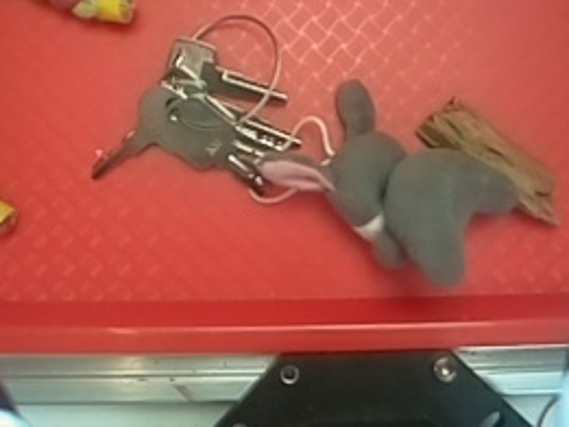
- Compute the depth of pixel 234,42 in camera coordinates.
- 287 mm
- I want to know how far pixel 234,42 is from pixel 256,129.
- 37 mm
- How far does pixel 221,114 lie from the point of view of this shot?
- 282 mm
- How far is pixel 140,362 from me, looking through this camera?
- 288 mm
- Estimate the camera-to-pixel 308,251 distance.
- 287 mm
